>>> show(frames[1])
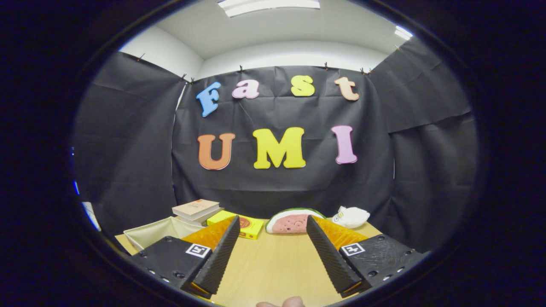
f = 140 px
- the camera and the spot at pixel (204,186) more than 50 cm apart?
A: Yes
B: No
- A
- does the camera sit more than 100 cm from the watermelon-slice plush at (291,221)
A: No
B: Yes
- A
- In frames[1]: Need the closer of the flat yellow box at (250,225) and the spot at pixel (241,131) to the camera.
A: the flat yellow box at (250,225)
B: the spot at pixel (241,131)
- A
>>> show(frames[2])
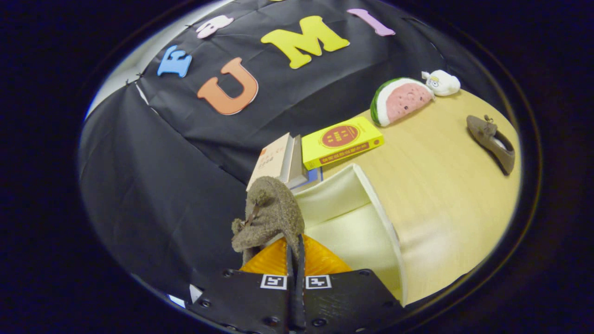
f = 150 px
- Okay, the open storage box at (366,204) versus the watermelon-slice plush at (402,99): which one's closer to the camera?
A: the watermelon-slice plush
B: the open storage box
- B
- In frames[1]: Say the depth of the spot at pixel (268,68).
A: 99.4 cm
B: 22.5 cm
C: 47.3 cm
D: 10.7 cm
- A
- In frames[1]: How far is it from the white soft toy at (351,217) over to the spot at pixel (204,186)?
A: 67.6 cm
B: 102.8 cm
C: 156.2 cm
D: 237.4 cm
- B
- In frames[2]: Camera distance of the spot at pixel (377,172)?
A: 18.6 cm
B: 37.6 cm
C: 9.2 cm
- B
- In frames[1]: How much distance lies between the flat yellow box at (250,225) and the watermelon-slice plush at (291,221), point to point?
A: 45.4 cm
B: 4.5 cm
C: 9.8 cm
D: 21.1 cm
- D
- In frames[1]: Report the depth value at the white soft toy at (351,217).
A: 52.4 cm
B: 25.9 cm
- A
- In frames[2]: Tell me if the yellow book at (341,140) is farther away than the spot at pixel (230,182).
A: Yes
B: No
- B
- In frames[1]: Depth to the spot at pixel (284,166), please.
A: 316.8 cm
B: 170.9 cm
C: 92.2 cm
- C
